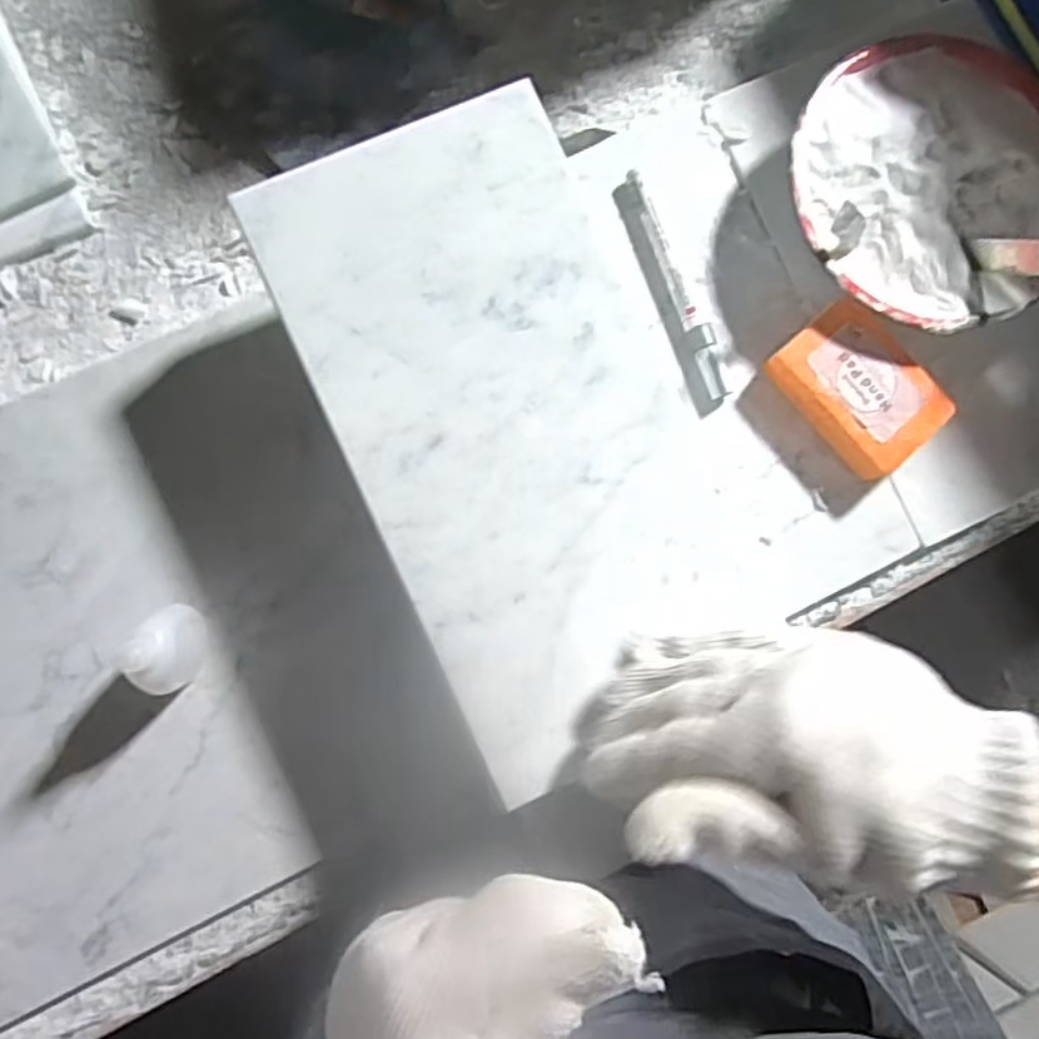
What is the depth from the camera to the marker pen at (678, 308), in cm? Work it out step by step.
Edges: (627, 173), (719, 406)
Physical span parallel to the image plane ≈ 14.8 cm
Span in pixels = sqrt((719 - 627)^2 + (406 - 173)^2) = 251 px
Focal length ≈ 800 px
Distance = focal length * physical span / span in pixels = 800 * 14.8 / 251 = 47.2 cm
